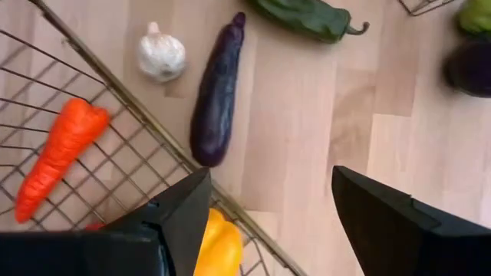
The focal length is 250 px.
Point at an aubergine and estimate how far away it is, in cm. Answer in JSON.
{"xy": [212, 119], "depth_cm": 23.6}
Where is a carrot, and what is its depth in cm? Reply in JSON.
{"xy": [80, 123], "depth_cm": 22.8}
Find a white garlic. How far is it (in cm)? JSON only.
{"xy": [161, 49], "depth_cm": 22.8}
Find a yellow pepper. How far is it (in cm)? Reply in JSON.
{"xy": [220, 250], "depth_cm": 21.0}
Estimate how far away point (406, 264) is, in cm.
6.4
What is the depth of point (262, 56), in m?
0.278
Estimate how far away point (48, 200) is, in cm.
26.5
